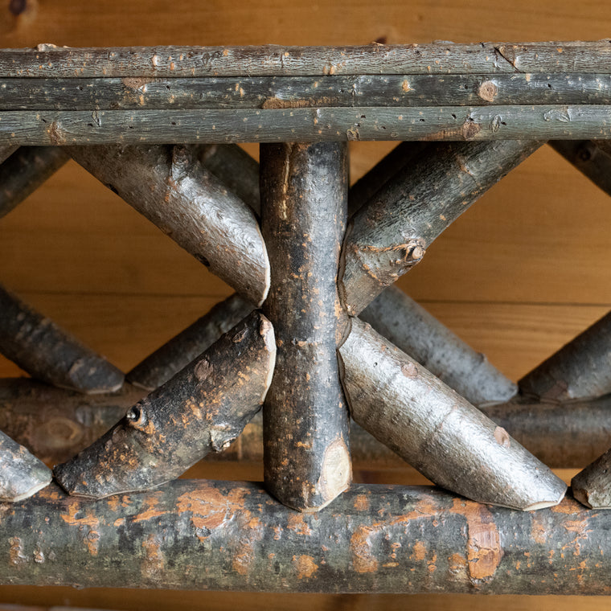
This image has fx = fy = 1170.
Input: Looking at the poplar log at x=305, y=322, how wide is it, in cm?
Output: 4.6
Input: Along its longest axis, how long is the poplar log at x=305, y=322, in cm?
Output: 23.5
